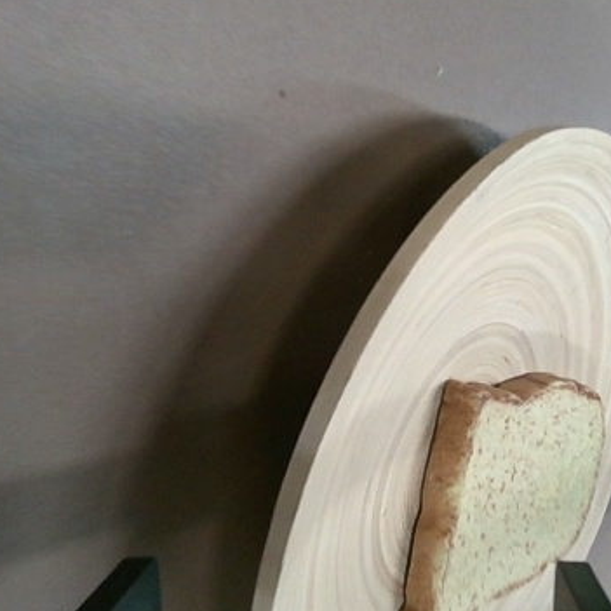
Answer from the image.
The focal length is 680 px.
1. Are my jaws positioned on the right of the plate near <535, 249>? Yes or no?
No
2. The plate near <535, 249> stays where it is. Does the toast near <516, 486> need to move up or down in the image to get there?
up
3. Are the fingertips left or right of the toast near <516, 486> from this viewpoint?
left
